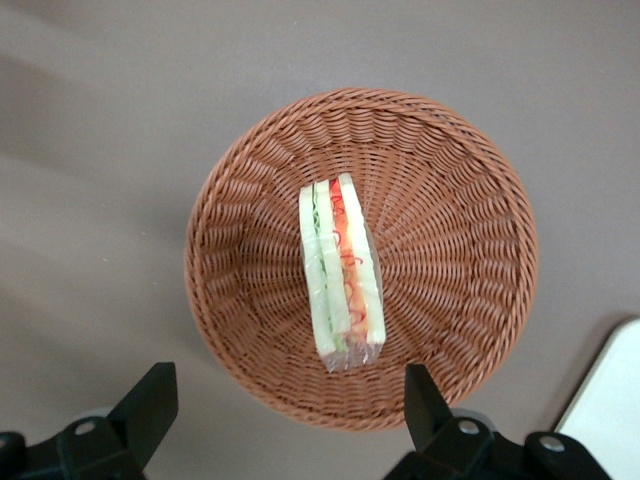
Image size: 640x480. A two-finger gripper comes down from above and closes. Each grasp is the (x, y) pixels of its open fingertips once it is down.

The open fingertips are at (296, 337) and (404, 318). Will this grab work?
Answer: Yes

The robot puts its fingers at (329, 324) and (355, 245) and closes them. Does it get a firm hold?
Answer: No

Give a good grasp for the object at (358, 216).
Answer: [[299, 291], [385, 280]]

